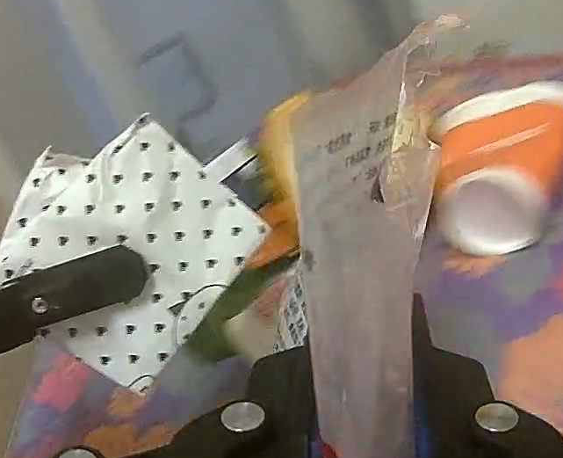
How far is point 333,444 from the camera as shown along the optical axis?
3.29 inches

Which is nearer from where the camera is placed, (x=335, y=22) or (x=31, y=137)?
(x=31, y=137)

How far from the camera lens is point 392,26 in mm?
1106

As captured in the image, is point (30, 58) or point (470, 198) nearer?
point (470, 198)

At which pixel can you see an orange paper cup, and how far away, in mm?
(503, 164), 274 mm

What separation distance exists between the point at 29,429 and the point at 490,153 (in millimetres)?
388

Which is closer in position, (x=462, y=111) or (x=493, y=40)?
(x=462, y=111)

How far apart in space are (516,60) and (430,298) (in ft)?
0.91

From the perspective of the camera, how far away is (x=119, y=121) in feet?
3.91

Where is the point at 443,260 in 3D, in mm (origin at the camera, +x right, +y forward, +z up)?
(93, 305, -19)

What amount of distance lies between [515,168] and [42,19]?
1108mm

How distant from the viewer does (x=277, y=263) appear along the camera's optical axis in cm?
37.1

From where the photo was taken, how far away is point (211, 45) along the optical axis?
116.1cm

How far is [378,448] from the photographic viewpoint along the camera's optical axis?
0.277ft

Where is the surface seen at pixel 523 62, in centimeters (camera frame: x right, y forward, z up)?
(21.4, 43.3, 14.8)

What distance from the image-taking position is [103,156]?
18.9 centimetres

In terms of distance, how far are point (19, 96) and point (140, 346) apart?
0.95 meters

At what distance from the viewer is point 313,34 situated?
1.08 metres
